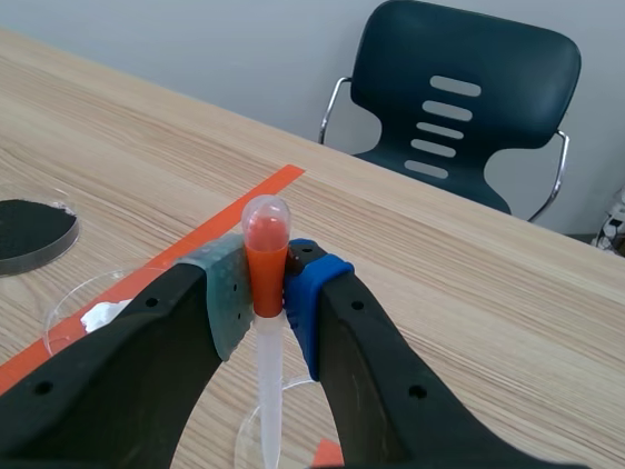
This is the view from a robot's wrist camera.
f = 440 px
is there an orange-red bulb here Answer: Yes.
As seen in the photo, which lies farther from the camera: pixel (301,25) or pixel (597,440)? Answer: pixel (301,25)
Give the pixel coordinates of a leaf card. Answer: No leaf card in this image.
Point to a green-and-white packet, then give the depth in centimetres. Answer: Not visible.
